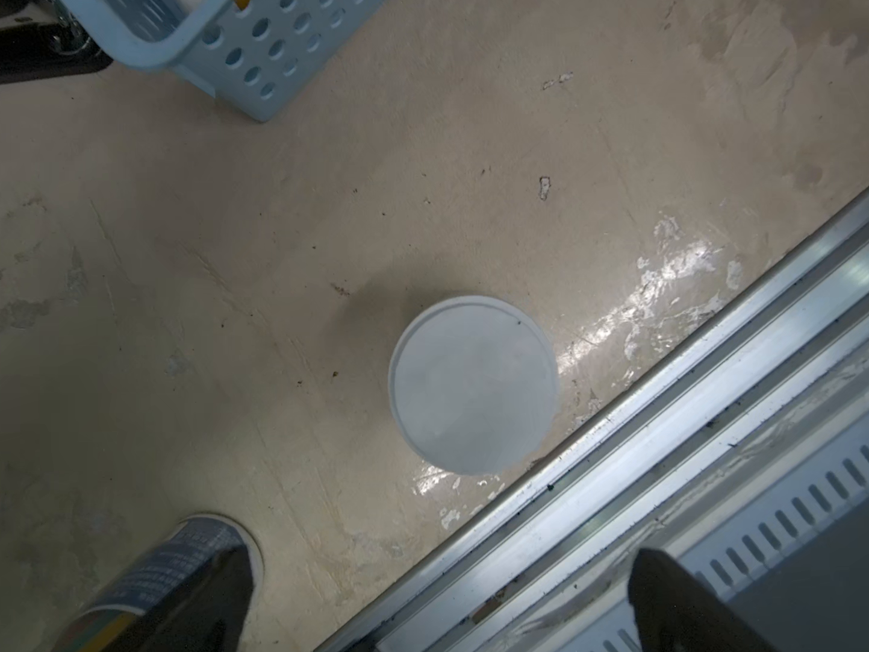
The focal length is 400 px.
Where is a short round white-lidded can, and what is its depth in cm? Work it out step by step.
Position in the image: (474, 384)
Edge pixels: (473, 296), (473, 475)
Apparent size = 475 - 296 = 179 px
Actual size ≈ 6.4 cm
Distance from the camera = focal length × actual size / apparent size = 400 × 6.4 / 179 = 14.3 cm
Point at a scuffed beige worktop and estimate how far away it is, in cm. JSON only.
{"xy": [136, 302], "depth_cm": 22.5}
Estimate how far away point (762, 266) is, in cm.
21.3
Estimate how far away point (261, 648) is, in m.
0.250
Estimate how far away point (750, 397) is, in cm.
22.2
